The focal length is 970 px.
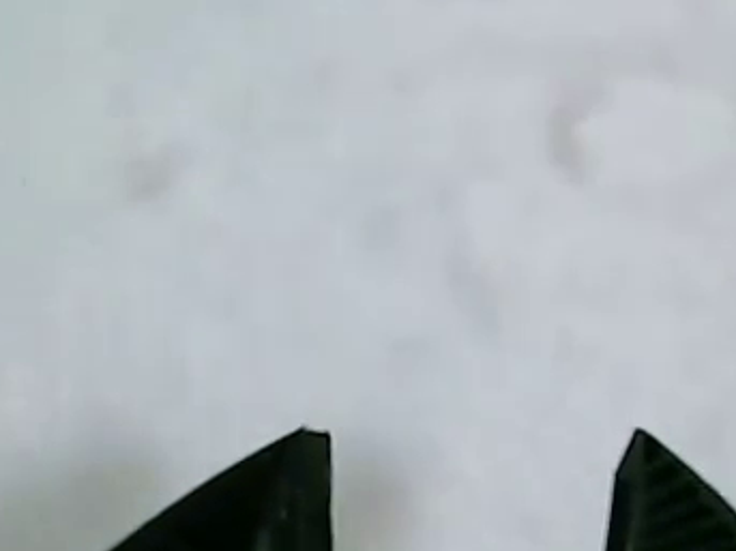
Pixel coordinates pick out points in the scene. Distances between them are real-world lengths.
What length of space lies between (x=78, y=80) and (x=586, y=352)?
0.387 feet

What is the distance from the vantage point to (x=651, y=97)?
0.197 m

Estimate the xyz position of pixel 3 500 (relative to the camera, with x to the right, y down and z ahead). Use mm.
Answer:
(-62, 39, 165)

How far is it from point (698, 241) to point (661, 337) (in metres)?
0.021

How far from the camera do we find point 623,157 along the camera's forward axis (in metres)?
0.191

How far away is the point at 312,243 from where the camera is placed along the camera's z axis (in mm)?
186

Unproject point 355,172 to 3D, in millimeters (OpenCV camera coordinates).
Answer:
(-3, -20, 192)

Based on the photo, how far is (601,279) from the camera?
0.180m

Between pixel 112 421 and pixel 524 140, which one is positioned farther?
pixel 524 140

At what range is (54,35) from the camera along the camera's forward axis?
0.211 meters

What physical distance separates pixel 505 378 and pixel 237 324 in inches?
1.97

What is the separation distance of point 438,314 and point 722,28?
3.45 inches

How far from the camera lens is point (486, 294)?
179 millimetres

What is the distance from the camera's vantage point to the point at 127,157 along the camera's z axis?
0.196 meters

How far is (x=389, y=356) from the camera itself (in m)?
0.174

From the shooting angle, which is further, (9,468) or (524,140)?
(524,140)

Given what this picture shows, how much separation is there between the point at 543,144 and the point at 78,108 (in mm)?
95

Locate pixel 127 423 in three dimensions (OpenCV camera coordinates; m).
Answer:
(-0.042, 0.026, 0.171)

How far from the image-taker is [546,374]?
172 mm

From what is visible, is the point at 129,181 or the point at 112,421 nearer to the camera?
the point at 112,421

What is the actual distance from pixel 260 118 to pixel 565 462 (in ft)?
0.299
